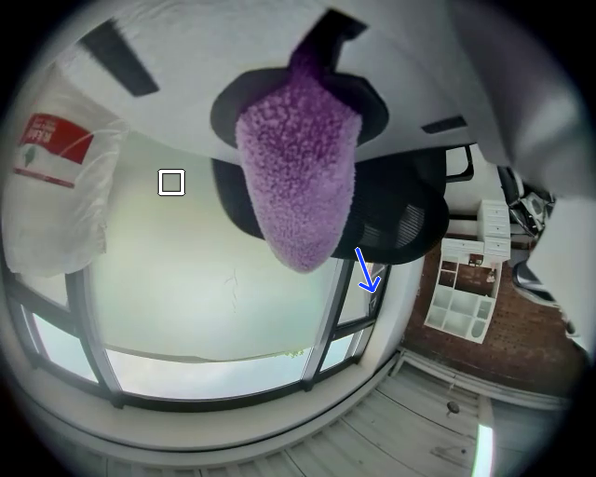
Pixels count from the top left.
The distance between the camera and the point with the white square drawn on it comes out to 54 cm.
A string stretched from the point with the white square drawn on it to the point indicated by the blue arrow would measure 226 cm.
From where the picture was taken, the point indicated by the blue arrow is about 173 cm away.
